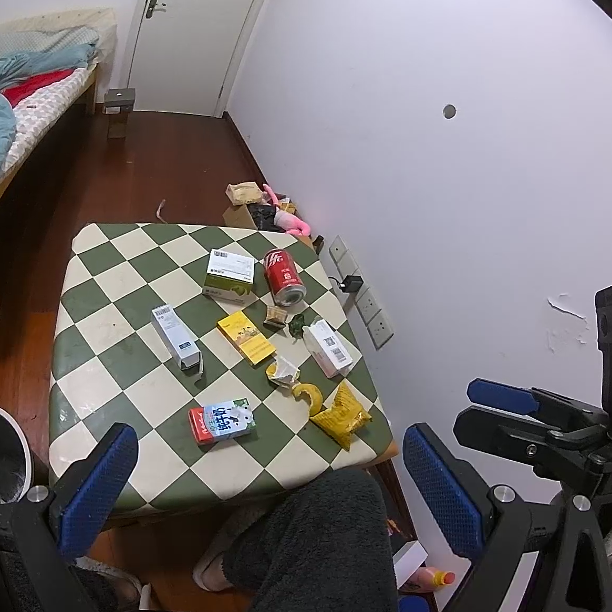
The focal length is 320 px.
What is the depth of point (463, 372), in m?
0.699
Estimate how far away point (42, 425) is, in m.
0.700
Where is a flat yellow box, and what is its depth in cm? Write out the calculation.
Pixel: (247, 338)
Edges: (227, 317), (265, 358)
Apparent size = √((265 − 227)² + (358 − 317)²) = 56 px
True size ≈ 9.9 cm
Distance from the camera = focal length × true size / apparent size = 320 × 9.9 / 56 = 56.6 cm
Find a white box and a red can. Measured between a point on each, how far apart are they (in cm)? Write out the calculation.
White box: pixel (328, 349), depth ≈ 56.4 cm
Red can: pixel (285, 278), depth ≈ 59.6 cm
Gap across the image ≈ 15.0 cm
Depth gap = 59.6 − 56.4 = 3.2 cm
Total distance = √(gap across the image² + depth gap²) = √(15.0² + 3.2²) = 15.3 cm
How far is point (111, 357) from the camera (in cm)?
45.9
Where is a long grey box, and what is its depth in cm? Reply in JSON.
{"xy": [178, 336], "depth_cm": 48.1}
